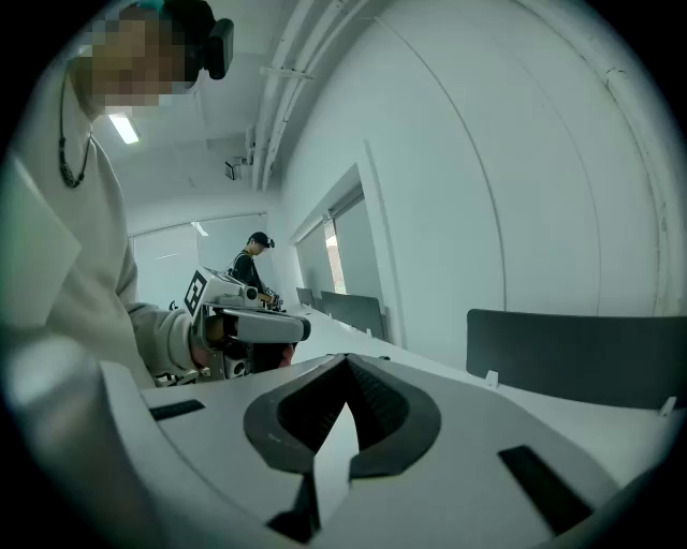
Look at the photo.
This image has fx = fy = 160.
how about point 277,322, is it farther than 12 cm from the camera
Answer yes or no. yes
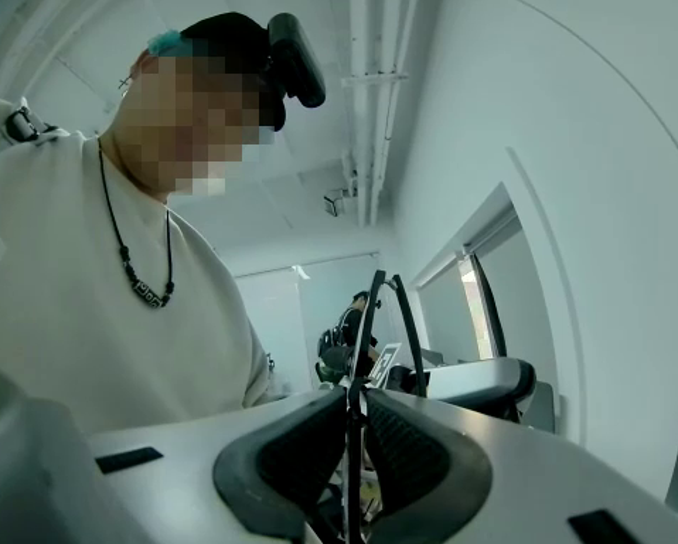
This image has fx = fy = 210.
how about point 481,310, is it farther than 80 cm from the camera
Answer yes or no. yes
